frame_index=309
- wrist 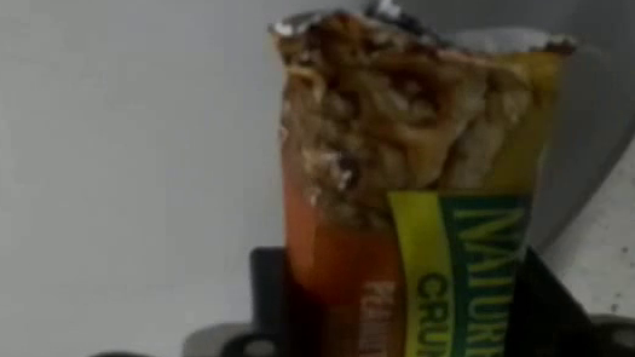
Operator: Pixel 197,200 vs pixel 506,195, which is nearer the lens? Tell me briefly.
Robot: Looks like pixel 506,195.
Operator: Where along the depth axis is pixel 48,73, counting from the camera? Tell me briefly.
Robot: Roughly 7.6 inches.
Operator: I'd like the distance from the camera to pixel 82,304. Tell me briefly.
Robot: Somewhere near 8.3 inches.
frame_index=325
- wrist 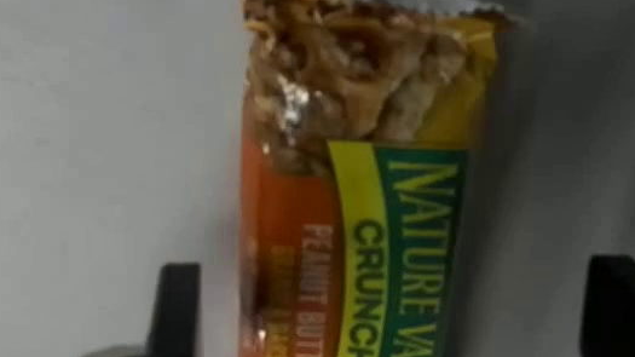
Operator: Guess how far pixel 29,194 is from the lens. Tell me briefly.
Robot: 7.1 inches, roughly.
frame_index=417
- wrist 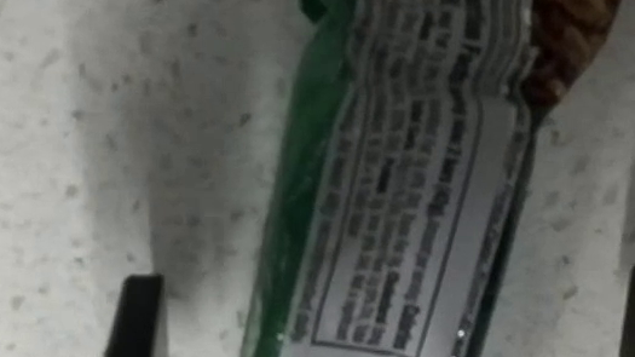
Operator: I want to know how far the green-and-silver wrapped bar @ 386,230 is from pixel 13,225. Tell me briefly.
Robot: ~2.7 inches
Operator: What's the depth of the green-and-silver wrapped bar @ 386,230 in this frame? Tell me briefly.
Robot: It's 5.8 inches away.
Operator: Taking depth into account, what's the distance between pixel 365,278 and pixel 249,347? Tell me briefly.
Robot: About 1.0 inches, straight-line.
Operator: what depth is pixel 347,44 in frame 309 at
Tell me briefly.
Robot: Pixel 347,44 in frame 309 sits about 5.2 inches away.
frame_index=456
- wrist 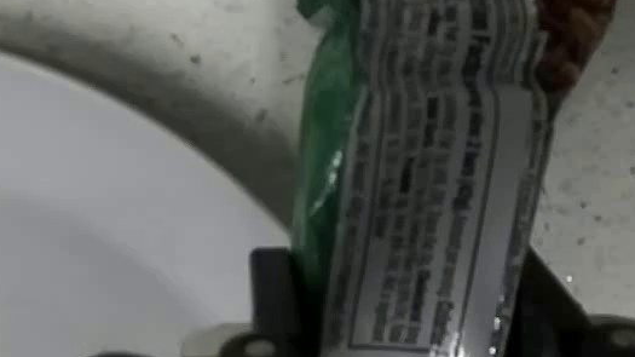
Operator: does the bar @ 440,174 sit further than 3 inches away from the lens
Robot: yes
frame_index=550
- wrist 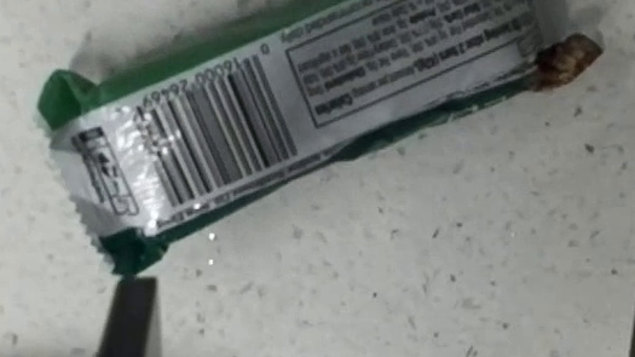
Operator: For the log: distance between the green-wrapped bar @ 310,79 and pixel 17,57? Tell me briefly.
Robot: I get 2.9 inches.
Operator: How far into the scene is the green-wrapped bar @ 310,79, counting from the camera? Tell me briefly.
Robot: I'd estimate 7.9 inches.
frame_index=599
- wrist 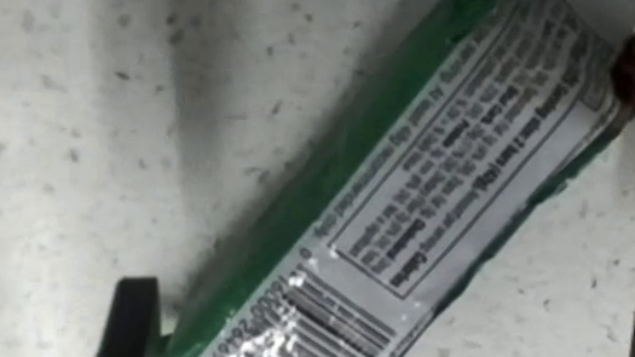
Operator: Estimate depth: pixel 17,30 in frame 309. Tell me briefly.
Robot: 7.5 inches, roughly.
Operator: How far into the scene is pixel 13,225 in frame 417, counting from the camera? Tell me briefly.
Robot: Close to 6.3 inches.
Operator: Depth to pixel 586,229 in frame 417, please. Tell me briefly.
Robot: Looks like 7.0 inches.
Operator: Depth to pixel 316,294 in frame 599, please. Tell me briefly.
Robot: It's 6.8 inches away.
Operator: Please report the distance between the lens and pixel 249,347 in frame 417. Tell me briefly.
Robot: Its depth is about 6.2 inches.
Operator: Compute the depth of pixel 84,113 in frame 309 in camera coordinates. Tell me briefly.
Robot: Pixel 84,113 in frame 309 sits about 7.8 inches away.
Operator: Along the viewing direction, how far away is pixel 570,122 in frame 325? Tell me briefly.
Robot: Estimated at 7.3 inches.
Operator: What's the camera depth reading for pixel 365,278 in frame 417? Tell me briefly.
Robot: About 5.9 inches.
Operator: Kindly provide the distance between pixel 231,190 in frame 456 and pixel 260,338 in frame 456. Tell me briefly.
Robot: About 2.7 inches, straight-line.
